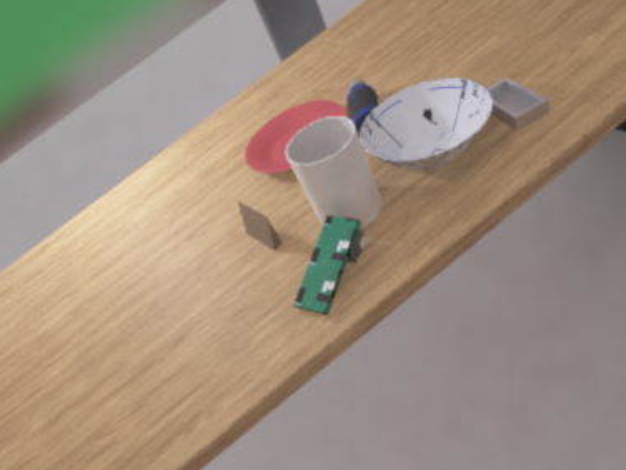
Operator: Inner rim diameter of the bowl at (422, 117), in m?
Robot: 0.165
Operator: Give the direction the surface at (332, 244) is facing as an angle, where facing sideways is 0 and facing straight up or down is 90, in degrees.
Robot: 75
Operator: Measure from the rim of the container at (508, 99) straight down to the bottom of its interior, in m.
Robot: 0.014
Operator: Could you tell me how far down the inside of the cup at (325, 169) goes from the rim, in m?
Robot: 0.118
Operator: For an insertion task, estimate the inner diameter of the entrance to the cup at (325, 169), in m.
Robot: 0.085
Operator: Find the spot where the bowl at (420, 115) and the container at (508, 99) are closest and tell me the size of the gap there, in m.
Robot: 0.028
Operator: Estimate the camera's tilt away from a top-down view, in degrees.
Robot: 49
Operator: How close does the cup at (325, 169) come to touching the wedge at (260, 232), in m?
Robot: 0.060
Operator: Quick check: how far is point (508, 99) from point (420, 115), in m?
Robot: 0.115
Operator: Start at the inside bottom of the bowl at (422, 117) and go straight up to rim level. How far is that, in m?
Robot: 0.053
